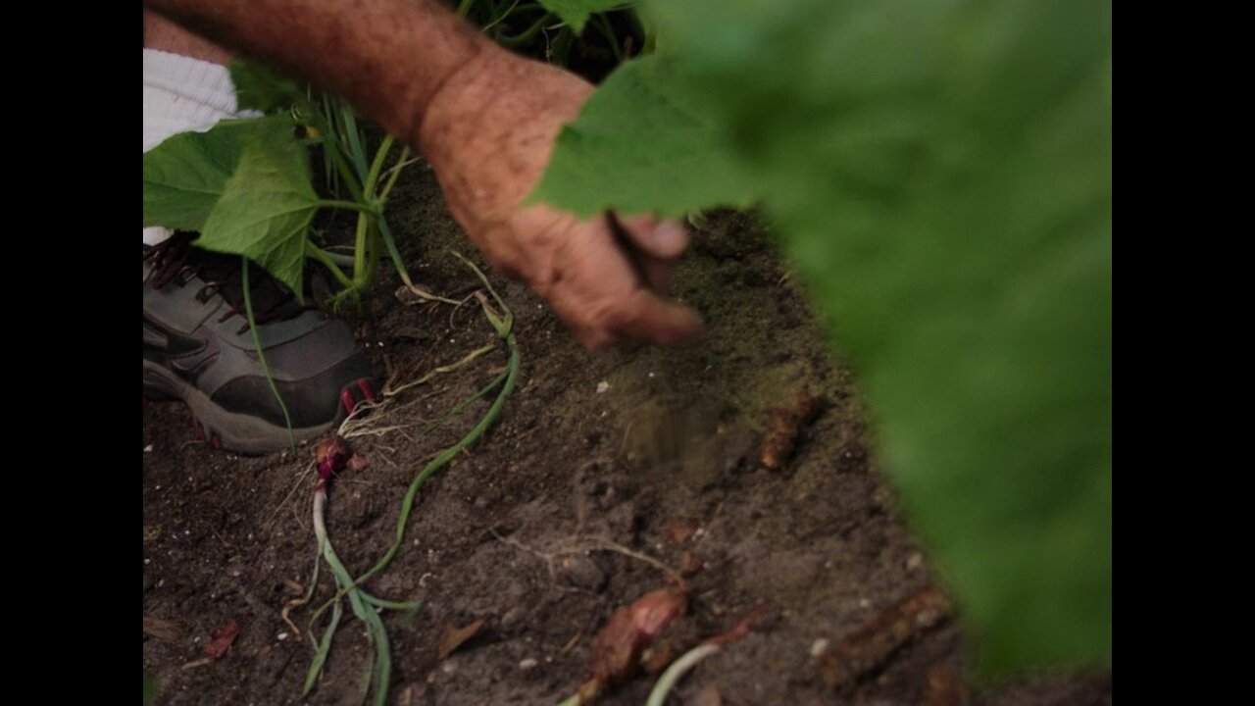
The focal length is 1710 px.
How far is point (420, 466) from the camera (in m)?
0.799
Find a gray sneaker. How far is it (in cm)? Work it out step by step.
Location: (227, 352)
Edge pixels: (144, 281), (340, 420)
Size in pixels = √((340 - 144)² + (420 - 281)²) = 240 px
Real size ≈ 12.5 cm
Depth = focal length · real size / size in pixels = 1710 · 12.5 / 240 = 89.1 cm
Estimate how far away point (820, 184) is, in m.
0.439
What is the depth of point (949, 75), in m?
0.438
